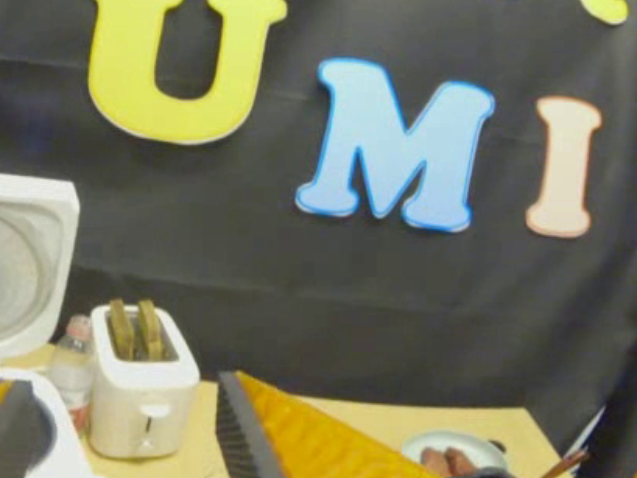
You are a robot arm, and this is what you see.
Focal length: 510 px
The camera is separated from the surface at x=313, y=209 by 95 cm.
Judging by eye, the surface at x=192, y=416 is 79 cm from the camera.
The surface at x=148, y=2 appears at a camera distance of 77 cm.
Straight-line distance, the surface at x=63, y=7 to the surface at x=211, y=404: 89 cm.
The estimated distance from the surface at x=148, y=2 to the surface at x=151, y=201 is 43 cm.
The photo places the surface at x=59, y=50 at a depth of 76 cm.
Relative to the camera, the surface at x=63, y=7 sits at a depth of 74 cm.
